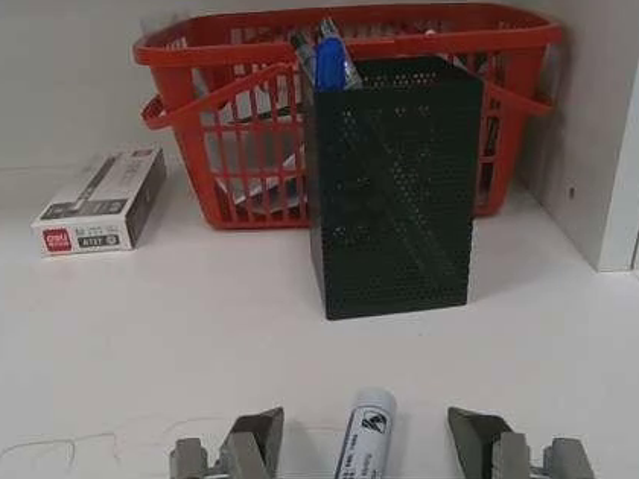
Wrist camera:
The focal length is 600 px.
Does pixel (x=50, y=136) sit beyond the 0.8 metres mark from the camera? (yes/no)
no
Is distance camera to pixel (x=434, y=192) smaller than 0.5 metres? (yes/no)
yes
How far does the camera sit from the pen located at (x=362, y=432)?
The camera is 0.207 metres from the pen located at (x=362, y=432).
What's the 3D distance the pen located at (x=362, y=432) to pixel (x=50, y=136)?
Estimated: 0.437 metres.
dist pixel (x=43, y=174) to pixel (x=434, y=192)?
I get 0.385 metres.
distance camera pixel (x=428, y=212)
The camera is 0.272 metres from pixel (x=428, y=212).
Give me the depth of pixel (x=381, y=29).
Close to 0.486 metres.
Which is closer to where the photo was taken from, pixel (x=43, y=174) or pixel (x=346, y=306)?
Pixel (x=346, y=306) is closer.
